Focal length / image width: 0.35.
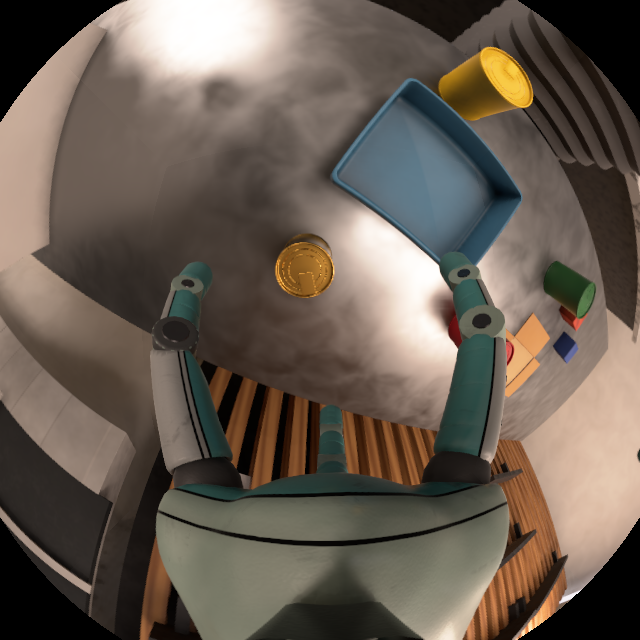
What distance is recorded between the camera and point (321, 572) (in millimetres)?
14

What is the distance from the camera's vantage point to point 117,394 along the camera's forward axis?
0.96 metres

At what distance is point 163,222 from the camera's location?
22.4cm

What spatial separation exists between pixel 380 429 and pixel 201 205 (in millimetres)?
1310

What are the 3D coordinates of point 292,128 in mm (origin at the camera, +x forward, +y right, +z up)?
(176, -29, 200)

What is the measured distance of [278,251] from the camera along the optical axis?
25.2 cm

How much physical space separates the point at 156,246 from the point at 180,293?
0.24 m

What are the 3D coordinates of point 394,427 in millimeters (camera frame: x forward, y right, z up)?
(1243, 461, -665)

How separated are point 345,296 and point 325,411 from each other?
155 millimetres

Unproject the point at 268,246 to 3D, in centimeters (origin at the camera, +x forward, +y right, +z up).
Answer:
(24.9, -6.0, 8.5)

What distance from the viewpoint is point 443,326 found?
307mm

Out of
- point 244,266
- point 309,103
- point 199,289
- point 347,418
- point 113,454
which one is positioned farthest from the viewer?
point 347,418

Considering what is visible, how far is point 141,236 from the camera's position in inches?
9.08

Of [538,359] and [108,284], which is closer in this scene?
[108,284]

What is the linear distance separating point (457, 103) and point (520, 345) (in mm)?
431

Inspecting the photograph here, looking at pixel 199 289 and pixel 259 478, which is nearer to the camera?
pixel 199 289

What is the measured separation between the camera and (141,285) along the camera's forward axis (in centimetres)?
27.0

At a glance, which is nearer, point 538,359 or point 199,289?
point 199,289

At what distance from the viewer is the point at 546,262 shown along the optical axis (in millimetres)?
238

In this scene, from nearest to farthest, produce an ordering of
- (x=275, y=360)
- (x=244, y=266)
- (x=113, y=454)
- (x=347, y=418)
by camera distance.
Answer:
(x=244, y=266) → (x=275, y=360) → (x=113, y=454) → (x=347, y=418)

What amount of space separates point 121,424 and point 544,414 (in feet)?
6.91

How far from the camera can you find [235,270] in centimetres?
26.4

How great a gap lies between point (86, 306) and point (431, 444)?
2868mm
